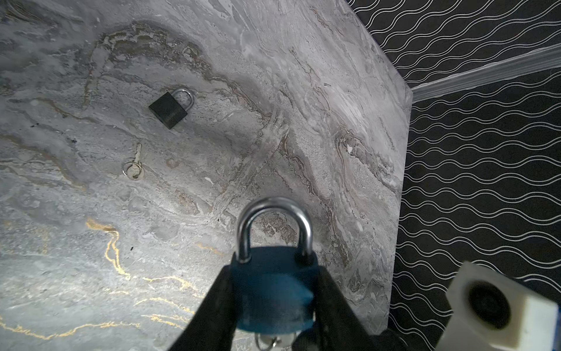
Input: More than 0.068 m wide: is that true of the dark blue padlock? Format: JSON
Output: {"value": false}
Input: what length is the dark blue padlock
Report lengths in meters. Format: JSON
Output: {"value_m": 0.053}
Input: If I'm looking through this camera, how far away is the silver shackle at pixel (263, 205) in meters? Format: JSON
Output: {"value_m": 0.077}
